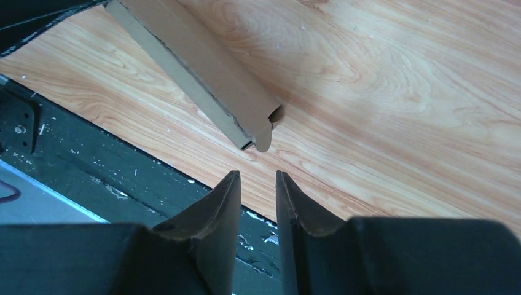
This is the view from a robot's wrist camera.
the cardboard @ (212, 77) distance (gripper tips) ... 2.5 inches
